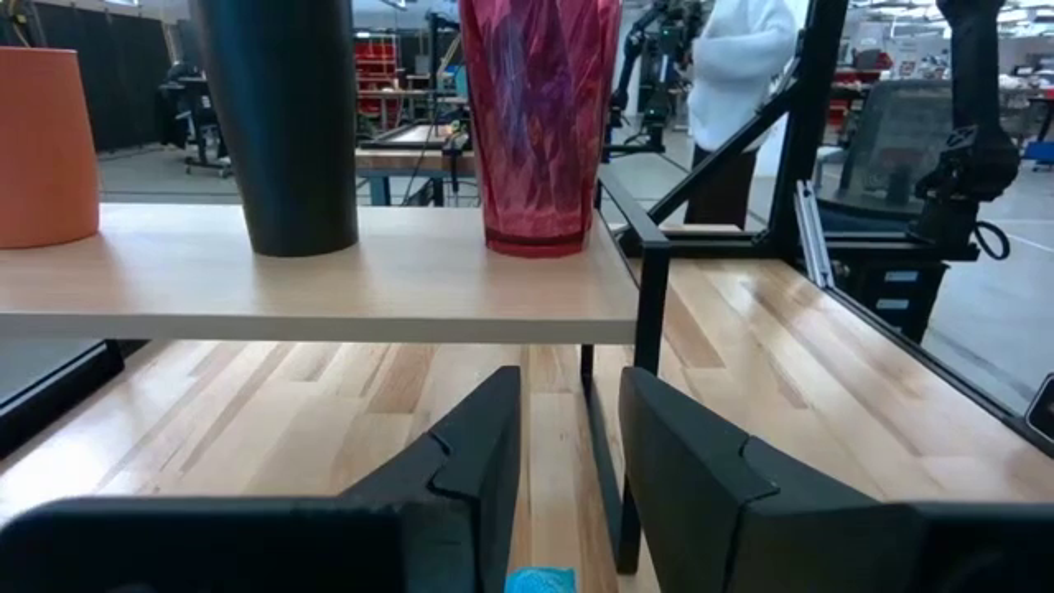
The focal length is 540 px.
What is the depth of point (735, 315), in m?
0.579
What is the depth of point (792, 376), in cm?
46.2
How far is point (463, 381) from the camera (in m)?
0.454
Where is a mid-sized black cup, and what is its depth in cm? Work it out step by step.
Location: (275, 42)
Opposite edges: (221, 129), (354, 123)
Size in pixels = √((354 - 221)² + (129 - 123)²) = 133 px
Real size ≈ 6.4 cm
Depth = focal length · real size / size in pixels = 540 · 6.4 / 133 = 26.0 cm
